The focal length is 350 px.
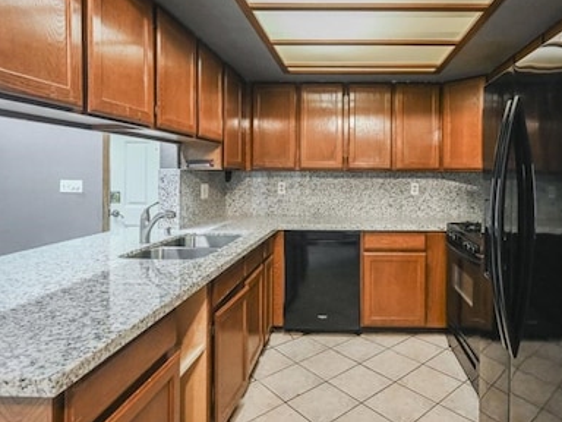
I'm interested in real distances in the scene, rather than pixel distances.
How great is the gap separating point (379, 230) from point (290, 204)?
3.58 feet

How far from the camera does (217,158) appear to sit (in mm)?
2804

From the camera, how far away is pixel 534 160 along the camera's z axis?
0.95m

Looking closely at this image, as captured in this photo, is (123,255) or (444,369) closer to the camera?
(123,255)

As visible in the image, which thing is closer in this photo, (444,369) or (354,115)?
(444,369)

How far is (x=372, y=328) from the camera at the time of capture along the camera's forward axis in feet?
9.76

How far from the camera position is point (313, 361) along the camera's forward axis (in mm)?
2608

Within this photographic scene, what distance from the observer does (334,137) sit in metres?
3.20

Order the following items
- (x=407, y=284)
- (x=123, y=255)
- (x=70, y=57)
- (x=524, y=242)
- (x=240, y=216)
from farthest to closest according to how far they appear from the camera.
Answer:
(x=240, y=216) → (x=407, y=284) → (x=123, y=255) → (x=70, y=57) → (x=524, y=242)

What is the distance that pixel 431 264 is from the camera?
2793 millimetres

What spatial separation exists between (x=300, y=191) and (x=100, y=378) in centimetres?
274

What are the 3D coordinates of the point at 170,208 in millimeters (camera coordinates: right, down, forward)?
(-765, -38, 2840)

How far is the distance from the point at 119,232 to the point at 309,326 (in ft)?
5.20

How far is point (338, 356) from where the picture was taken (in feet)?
8.68

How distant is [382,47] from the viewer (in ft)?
7.28

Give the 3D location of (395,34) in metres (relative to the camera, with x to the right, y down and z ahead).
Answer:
(0.71, -1.09, 1.99)

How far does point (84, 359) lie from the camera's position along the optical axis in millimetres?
934

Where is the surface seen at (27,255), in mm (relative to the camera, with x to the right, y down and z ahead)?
(-1196, 197, 2054)

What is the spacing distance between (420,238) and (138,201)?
10.2 feet

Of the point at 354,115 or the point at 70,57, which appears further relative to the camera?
the point at 354,115

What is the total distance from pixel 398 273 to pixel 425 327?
0.49m

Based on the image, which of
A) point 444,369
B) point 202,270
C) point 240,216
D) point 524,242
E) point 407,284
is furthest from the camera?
point 240,216

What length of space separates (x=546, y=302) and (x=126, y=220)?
163 inches
